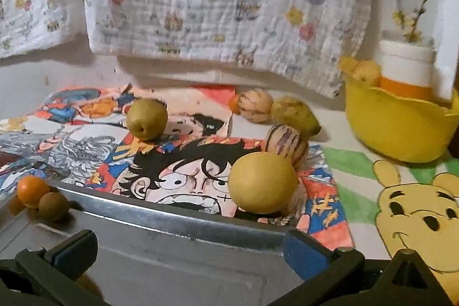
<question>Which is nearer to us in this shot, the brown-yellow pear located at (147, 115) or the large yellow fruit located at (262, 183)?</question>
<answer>the large yellow fruit</answer>
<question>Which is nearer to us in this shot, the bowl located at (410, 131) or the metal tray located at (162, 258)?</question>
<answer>the metal tray</answer>
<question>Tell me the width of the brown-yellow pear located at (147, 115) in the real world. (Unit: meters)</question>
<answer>0.053 m</answer>
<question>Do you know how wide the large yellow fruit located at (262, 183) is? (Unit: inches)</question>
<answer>2.3 in</answer>
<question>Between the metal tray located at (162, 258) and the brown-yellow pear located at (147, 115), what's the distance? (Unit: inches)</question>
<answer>7.7 in</answer>
